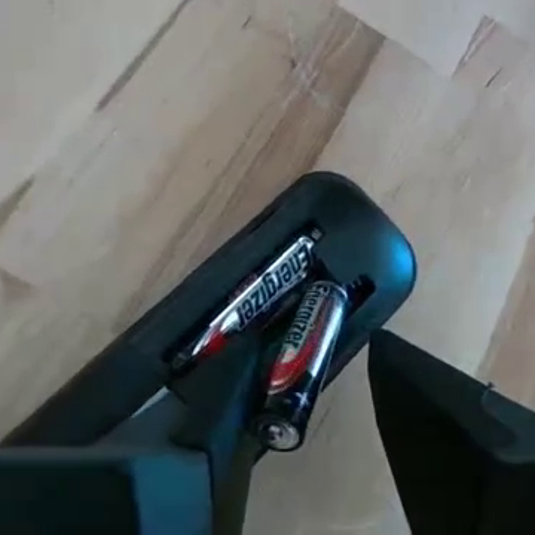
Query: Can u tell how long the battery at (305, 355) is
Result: Somewhere around 3.6 centimeters.
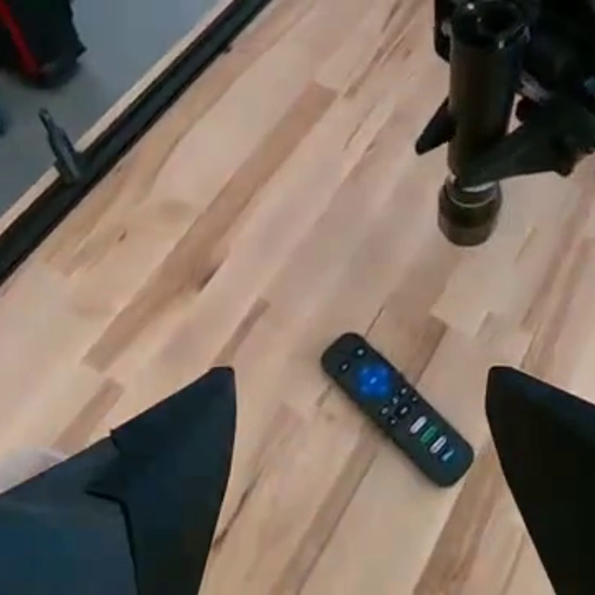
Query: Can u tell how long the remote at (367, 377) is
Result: Somewhere around 14.2 centimeters.
